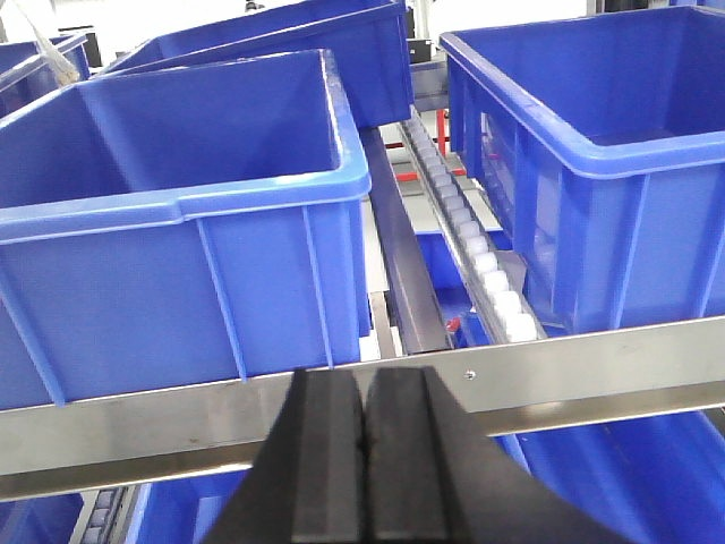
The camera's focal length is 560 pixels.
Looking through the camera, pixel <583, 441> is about 91.2 cm away.
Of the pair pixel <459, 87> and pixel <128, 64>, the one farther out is pixel <128, 64>.
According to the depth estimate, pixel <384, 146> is 84.5 cm from the camera.
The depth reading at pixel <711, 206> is 39.0 cm.
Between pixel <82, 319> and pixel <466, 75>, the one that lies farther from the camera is pixel <466, 75>.
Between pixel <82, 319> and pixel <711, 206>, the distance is 44.5 cm.
